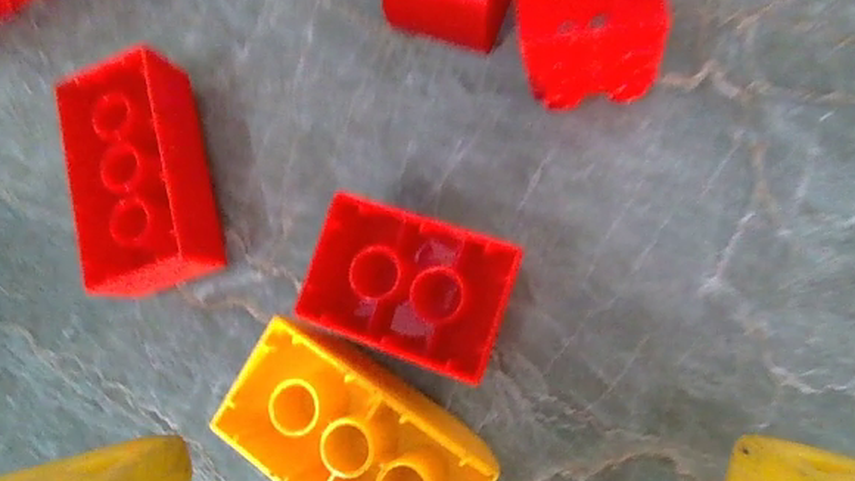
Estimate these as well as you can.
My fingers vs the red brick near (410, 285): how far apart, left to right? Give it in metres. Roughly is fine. left 0.01 metres
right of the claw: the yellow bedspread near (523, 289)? not found
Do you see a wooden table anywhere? no
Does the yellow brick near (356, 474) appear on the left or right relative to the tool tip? left
